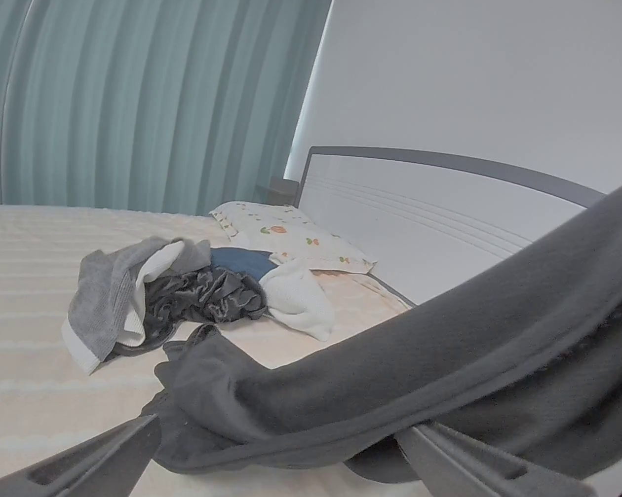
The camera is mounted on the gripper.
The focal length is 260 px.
Seen from the camera, pixel <179, 123> lies at a depth of 1.3 metres.
Taking depth into account, pixel <237, 190> and pixel <142, 161> are 0.6 metres apart.
distance from pixel <421, 330> to pixel <179, 123> is roughly 1.6 metres
Pixel <237, 190> has a depth from the camera of 1.6 metres.
Between pixel <497, 184> and pixel <142, 161>, the one more in the foreground is pixel <497, 184>.
